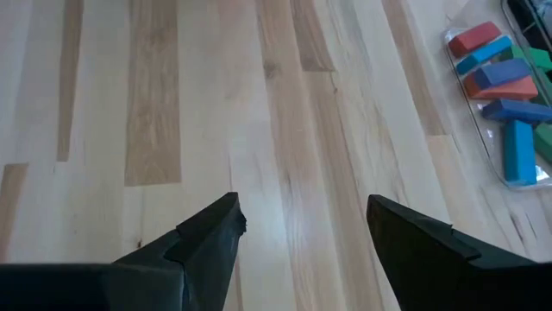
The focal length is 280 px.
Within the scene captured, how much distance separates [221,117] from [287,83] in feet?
0.27

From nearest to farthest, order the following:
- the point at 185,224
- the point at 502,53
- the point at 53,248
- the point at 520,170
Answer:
the point at 185,224 < the point at 53,248 < the point at 520,170 < the point at 502,53

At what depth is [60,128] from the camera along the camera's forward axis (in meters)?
0.24

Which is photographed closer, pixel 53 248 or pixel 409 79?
pixel 53 248

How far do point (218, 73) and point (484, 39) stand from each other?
1.127 feet

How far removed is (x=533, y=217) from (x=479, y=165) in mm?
80

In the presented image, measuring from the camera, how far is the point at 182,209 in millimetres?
238

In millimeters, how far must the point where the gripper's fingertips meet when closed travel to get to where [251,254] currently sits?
149

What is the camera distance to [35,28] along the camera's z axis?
26.3 cm

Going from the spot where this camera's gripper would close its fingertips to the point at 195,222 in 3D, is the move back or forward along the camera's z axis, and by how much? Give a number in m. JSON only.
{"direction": "back", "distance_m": 0.031}

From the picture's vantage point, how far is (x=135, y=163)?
0.24m

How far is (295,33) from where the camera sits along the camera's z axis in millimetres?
328

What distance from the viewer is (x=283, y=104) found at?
29.3cm

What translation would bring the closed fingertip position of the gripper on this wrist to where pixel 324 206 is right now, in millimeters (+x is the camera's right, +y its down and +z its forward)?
(30, 29, 156)

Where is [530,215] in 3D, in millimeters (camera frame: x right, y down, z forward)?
(279, 67, 311)

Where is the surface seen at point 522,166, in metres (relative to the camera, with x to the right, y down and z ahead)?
(0.269, 0.012, 0.309)

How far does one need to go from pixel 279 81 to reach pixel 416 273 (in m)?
0.26

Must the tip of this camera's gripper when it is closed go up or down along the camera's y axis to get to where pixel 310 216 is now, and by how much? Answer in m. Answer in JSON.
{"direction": "down", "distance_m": 0.037}

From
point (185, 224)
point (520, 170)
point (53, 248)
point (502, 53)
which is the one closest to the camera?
point (185, 224)

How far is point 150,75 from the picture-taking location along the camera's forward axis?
0.27m

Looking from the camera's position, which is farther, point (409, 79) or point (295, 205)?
point (409, 79)

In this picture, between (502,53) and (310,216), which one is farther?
(502,53)

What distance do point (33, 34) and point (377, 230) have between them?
343 millimetres

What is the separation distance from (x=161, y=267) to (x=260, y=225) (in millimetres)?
196

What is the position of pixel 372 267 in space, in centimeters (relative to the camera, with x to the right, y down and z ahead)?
(8.3, 10.2, 25.5)

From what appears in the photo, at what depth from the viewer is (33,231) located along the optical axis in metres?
0.21

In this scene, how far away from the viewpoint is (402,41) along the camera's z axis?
361mm
